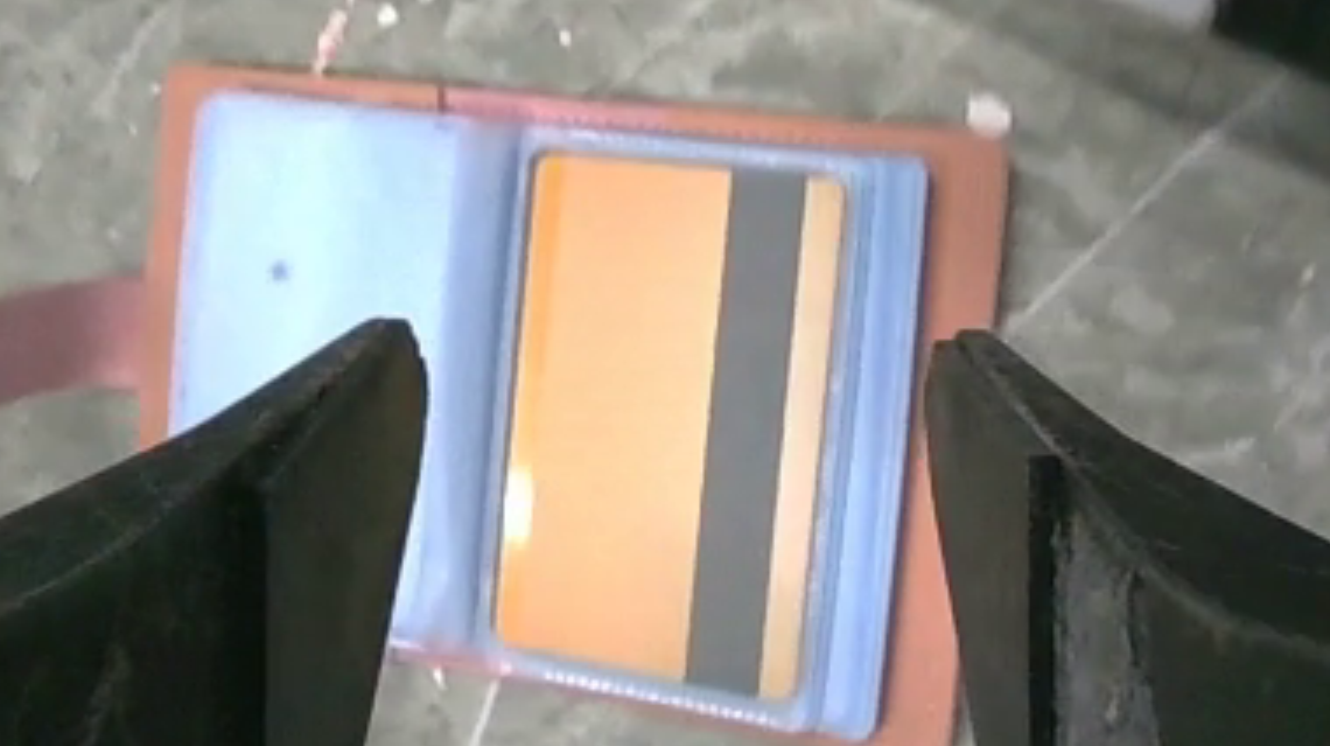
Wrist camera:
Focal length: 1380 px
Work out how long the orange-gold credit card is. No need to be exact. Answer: 9 centimetres
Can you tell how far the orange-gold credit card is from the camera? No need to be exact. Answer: 23 centimetres
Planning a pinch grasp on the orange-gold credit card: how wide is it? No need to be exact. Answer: 5 centimetres
